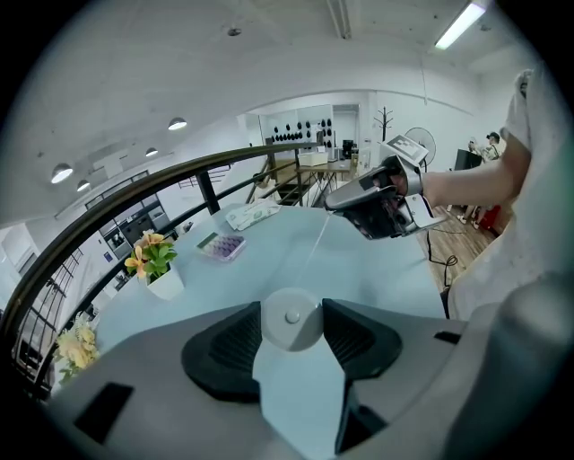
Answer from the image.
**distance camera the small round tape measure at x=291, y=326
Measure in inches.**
~3 inches

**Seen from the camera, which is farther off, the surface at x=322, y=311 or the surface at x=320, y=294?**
the surface at x=320, y=294

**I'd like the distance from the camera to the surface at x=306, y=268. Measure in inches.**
~11 inches

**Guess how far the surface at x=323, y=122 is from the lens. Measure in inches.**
~137 inches

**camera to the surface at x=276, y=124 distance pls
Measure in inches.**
~155 inches

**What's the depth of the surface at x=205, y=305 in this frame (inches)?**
~9 inches

